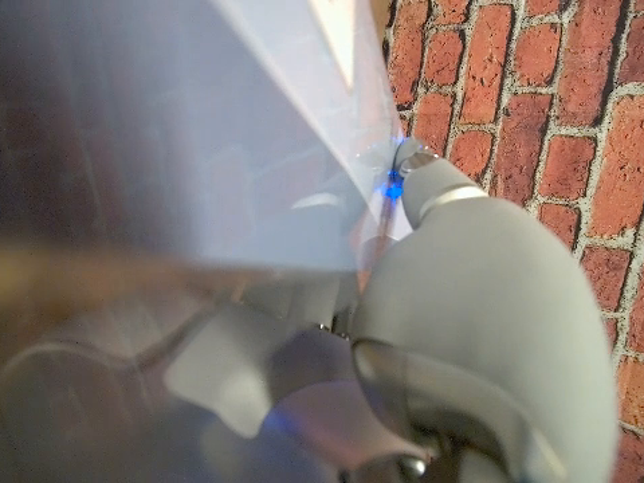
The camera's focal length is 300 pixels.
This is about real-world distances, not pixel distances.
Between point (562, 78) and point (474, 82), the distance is 12.2 centimetres.
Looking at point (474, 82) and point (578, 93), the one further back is point (474, 82).
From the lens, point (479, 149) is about 48.7 centimetres away.
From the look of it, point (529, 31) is 46.2 centimetres from the camera.
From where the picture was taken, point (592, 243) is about 41.6 centimetres away.
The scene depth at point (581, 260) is 42.1 centimetres.
